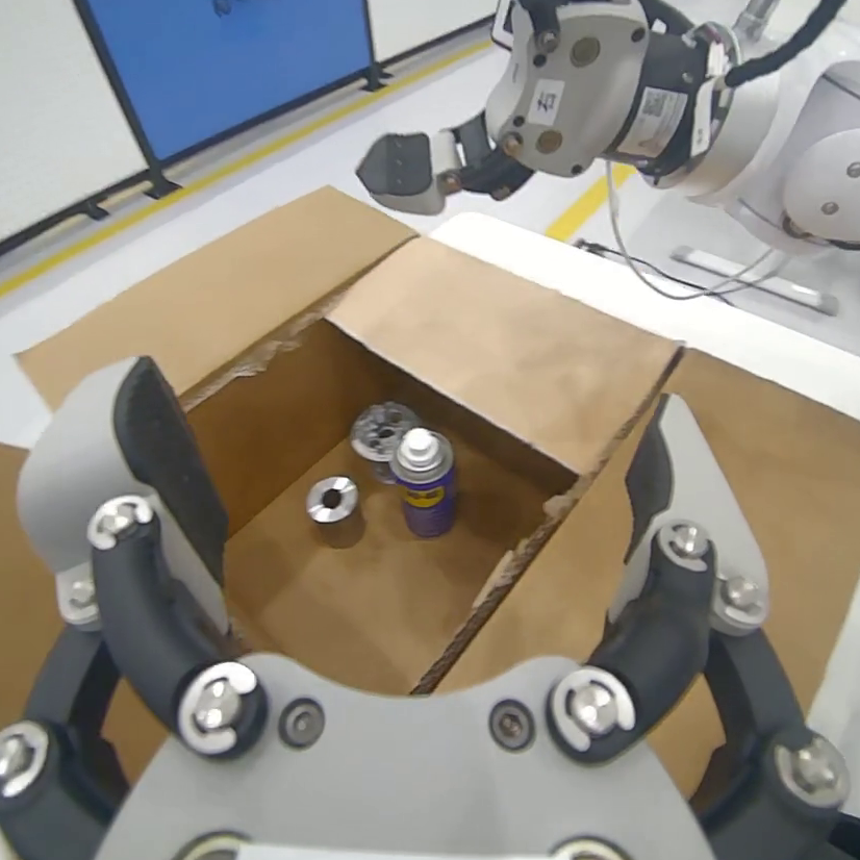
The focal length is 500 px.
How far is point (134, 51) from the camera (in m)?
2.001
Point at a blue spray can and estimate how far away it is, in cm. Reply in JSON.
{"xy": [425, 483], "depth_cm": 34.1}
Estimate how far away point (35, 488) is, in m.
0.074
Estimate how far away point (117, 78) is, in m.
1.994
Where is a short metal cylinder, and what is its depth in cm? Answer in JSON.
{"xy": [335, 509], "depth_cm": 38.0}
